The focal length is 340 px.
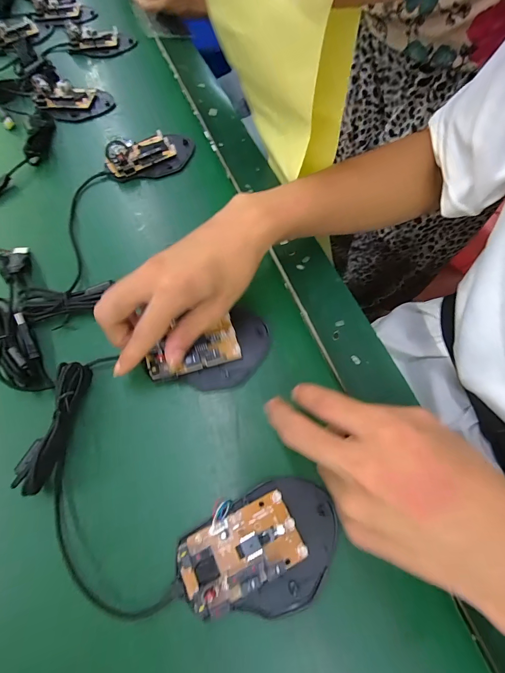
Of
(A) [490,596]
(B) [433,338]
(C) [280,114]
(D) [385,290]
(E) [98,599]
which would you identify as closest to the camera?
(A) [490,596]

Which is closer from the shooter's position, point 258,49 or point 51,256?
point 258,49

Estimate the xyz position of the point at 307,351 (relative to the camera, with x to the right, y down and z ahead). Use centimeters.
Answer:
(4.8, 1.3, 29.5)

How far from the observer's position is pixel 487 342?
29.2cm

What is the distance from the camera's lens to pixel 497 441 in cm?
34.1

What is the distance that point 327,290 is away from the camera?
32.3cm

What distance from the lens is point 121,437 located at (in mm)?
266

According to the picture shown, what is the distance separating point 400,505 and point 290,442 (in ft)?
0.21

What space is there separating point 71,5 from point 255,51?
622 mm

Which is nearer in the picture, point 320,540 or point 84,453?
point 320,540

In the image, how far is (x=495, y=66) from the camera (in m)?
0.25

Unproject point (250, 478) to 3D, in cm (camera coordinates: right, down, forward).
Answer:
(-0.1, 10.4, 24.7)

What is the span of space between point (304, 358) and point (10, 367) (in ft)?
0.78

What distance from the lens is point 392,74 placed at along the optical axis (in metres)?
0.41

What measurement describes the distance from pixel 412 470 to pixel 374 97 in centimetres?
50.5

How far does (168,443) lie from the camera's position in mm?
263

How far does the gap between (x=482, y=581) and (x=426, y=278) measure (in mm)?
545

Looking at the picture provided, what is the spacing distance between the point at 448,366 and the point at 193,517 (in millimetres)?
314

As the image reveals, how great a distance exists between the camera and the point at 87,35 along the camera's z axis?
0.53 m

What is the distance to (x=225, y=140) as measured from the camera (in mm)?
428

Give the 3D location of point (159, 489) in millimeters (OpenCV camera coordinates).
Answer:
(-68, 112, 247)

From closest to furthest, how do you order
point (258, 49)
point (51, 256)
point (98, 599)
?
point (98, 599) → point (258, 49) → point (51, 256)

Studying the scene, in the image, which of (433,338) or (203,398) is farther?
(433,338)
